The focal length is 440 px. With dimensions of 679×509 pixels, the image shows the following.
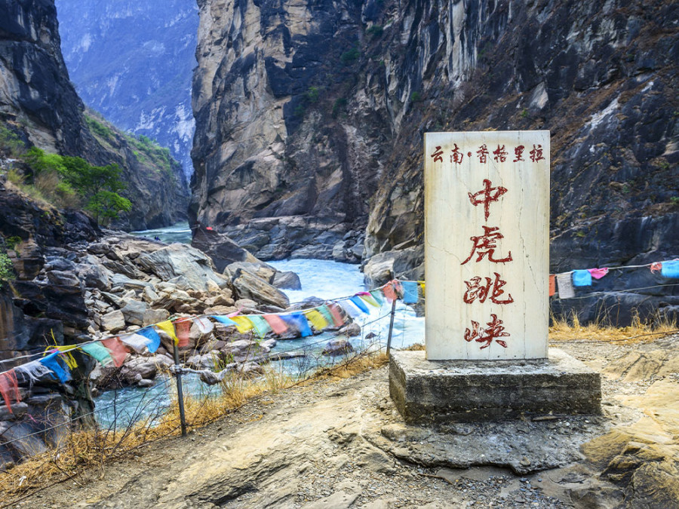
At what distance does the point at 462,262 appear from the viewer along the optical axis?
3.99 meters

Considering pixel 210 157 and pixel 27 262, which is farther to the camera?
pixel 210 157

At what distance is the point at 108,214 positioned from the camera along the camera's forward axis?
1281 inches

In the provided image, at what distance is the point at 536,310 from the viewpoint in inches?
158

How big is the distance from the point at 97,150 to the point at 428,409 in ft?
158

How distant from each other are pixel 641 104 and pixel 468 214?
10.1 meters

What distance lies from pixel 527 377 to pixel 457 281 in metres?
0.98

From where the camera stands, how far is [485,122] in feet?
57.2

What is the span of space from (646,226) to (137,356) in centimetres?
1163

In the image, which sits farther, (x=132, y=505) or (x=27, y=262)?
(x=27, y=262)

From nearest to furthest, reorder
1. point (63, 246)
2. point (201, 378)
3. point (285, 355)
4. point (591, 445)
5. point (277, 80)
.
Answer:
point (591, 445) → point (201, 378) → point (285, 355) → point (63, 246) → point (277, 80)

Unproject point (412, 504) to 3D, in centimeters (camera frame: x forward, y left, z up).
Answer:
(289, -48, -163)

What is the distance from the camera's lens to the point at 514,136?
3.97m

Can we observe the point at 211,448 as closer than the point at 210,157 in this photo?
Yes

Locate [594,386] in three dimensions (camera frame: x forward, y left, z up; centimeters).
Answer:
(360, -208, -107)

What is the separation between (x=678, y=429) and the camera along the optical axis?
10.3 ft

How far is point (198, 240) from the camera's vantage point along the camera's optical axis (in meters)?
24.7

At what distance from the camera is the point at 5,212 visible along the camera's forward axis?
11.5 metres

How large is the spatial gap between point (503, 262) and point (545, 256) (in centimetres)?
37

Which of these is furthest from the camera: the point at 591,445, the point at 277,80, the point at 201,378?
the point at 277,80

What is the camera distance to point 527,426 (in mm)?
3521

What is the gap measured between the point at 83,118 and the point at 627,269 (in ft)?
148

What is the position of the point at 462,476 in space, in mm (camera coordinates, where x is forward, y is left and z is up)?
(3092, -862, -1556)
